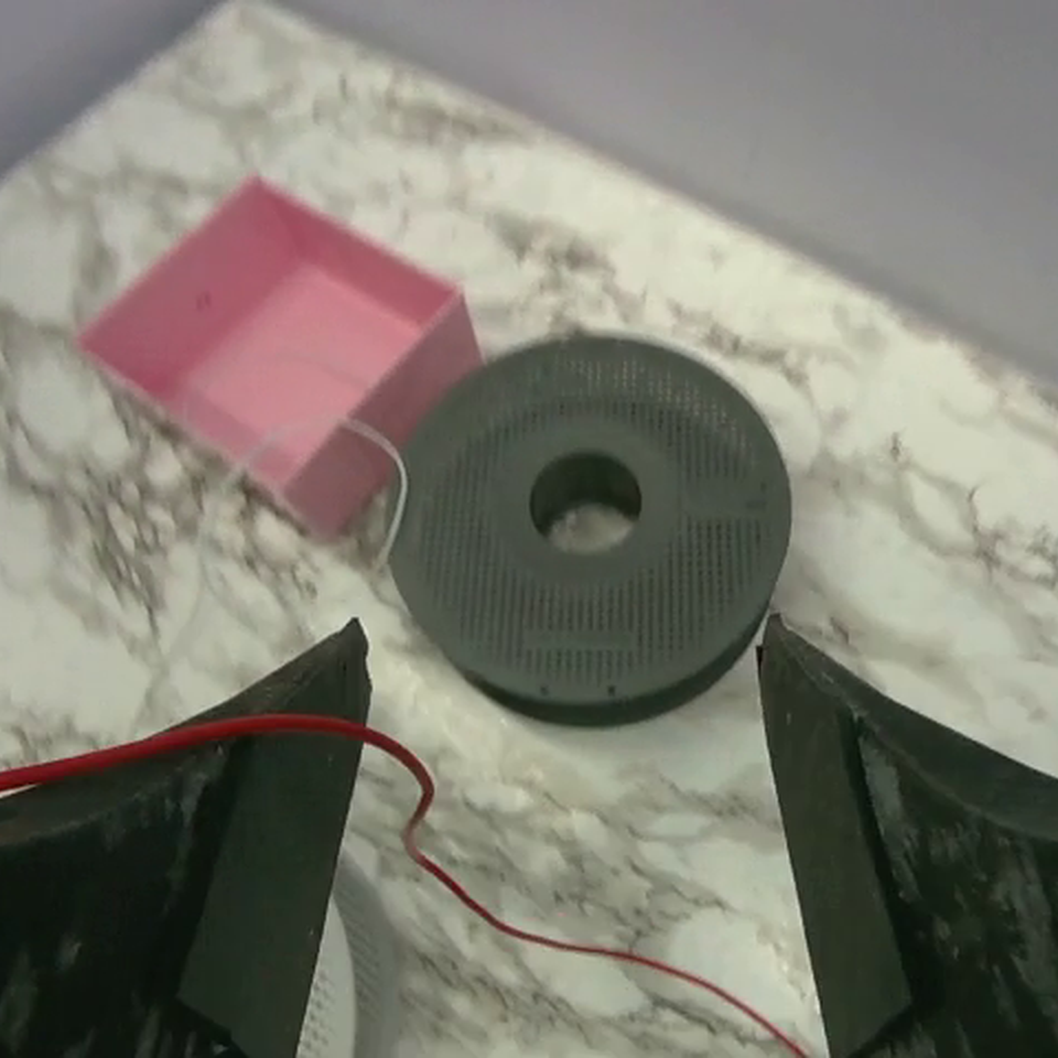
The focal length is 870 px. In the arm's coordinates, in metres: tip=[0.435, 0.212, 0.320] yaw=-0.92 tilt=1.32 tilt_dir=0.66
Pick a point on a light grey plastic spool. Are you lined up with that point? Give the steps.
Light grey plastic spool: at (351, 1019)
Going straight down, the gripper lands at: (621, 842)
Error right in the picture ≈ -0.107 m
Error up in the picture ≈ -0.073 m
Picture right, in the arm's axes = (cos(yaw), sin(yaw)) = (cos(-0.92), sin(-0.92)) = (0.606, -0.796)
Picture up, in the arm's axes = (-sin(yaw), cos(yaw)) = (0.796, 0.606)
Move = error right × picture right + error up × picture up = -0.107 × (0.606, -0.796) + (-0.073) × (0.796, 0.606) = (-0.123, 0.041) m
New position = tip + move = (0.435, 0.212) + (-0.123, 0.041) = (0.312, 0.253) m
Distance to move = √((-0.123)² + 0.041²) = 0.130 m
Lined up (within 0.02 m)? 0.130 ≥ 0.02, so no
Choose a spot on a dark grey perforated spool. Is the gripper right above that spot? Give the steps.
Dark grey perforated spool: at (605, 638)
Going straight down, the gripper lands at: (621, 842)
Error right in the picture ≈ -0.003 m
Error up in the picture ≈ 0.082 m
Picture right, in the arm's axes = (cos(yaw), sin(yaw)) = (cos(-0.92), sin(-0.92)) = (0.606, -0.796)
Picture up, in the arm's axes = (-sin(yaw), cos(yaw)) = (0.796, 0.606)
Move = error right × picture right + error up × picture up = -0.003 × (0.606, -0.796) + 0.082 × (0.796, 0.606) = (0.063, 0.052) m
New position = tip + move = (0.435, 0.212) + (0.063, 0.052) = (0.498, 0.264) m
Distance to move = √(0.063² + 0.052²) = 0.082 m
Lined up (within 0.02 m)? 0.082 ≥ 0.02, so no
